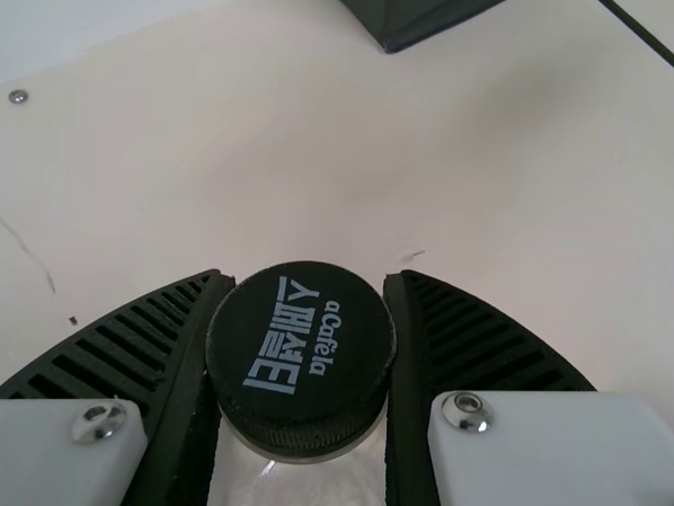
### how far between the spot at pixel (x=497, y=339) and the coffee bottle near (x=302, y=357)
about 4.1 cm

### camera to the spot at pixel (x=497, y=339) longer than camera to the spot at pixel (x=495, y=242)?
no

### Which of the spot at pixel (x=88, y=50) and the coffee bottle near (x=302, y=357) is at the front, depth-wise?
the coffee bottle near (x=302, y=357)

### Give me the range from the camera to the spot at pixel (x=512, y=444).
about 6.3 cm

### Given the spot at pixel (x=170, y=245) and the spot at pixel (x=358, y=330), return the one farther from the camera.
the spot at pixel (x=170, y=245)

### distance from camera to the spot at pixel (x=124, y=120)?
about 37.4 cm

